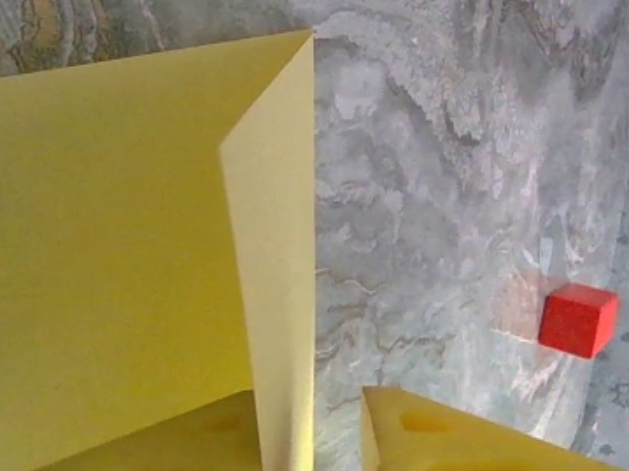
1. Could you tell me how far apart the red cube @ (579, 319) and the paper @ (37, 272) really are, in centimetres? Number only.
34.5
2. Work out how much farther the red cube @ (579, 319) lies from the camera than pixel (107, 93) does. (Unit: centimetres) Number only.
28.4
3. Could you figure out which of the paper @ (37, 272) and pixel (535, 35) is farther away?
pixel (535, 35)
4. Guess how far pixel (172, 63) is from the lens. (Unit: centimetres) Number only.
11.5
